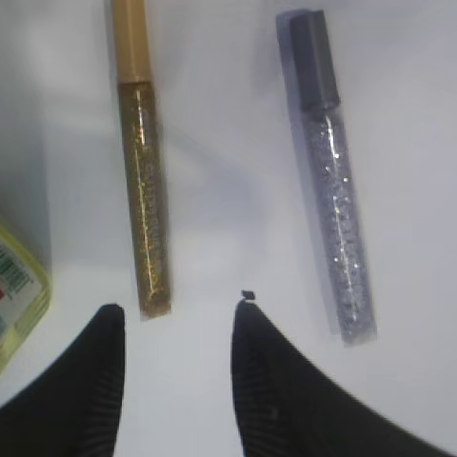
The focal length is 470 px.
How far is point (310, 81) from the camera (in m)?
0.167
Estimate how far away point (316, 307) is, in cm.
20.0
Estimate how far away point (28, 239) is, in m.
0.209
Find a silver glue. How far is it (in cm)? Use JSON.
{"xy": [335, 229], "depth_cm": 18.2}
